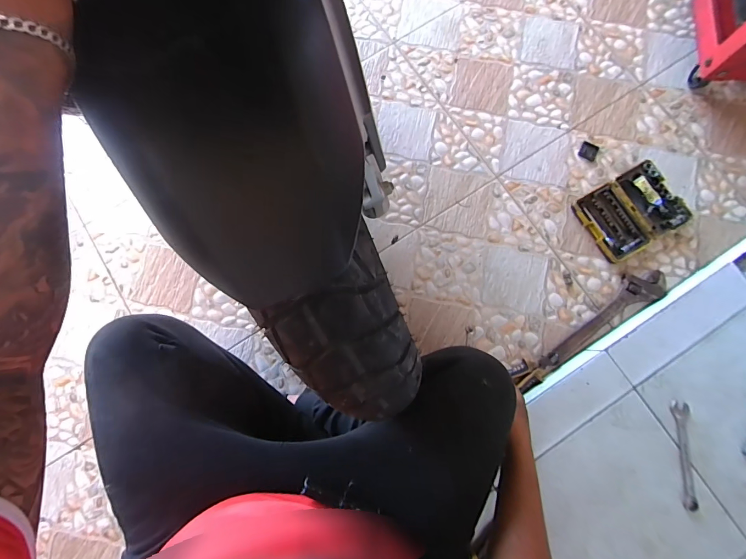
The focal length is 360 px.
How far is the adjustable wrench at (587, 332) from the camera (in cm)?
71.1
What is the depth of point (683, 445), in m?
0.601
